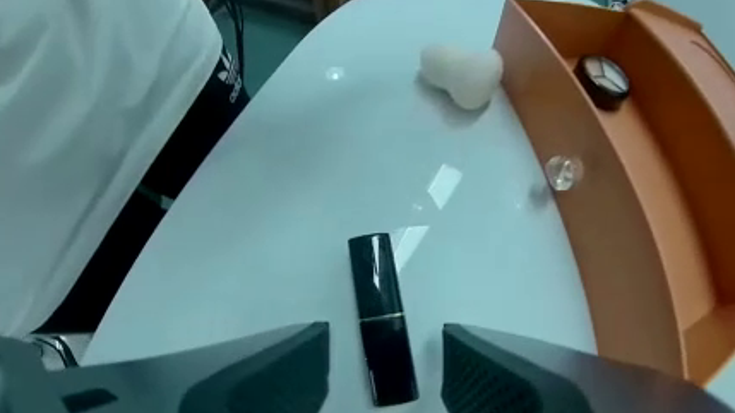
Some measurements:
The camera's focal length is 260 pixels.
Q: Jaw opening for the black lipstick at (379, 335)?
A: 1.9 cm.
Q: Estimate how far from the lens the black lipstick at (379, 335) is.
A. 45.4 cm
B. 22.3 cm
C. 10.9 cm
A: C.
